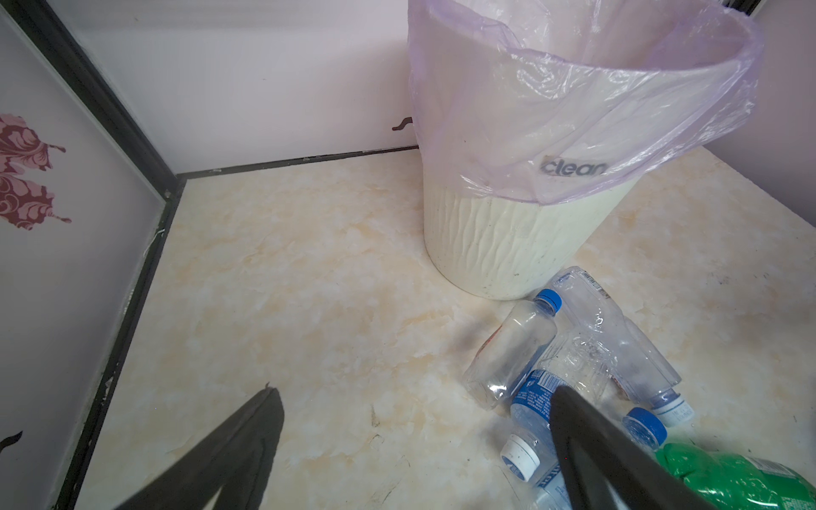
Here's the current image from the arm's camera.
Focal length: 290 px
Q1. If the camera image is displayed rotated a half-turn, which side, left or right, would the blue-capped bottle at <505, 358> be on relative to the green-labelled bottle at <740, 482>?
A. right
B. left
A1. A. right

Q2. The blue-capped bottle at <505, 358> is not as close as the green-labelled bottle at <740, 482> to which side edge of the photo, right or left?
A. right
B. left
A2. A. right

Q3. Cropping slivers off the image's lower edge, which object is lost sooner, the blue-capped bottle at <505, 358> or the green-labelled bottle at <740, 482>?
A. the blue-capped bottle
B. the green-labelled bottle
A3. B. the green-labelled bottle

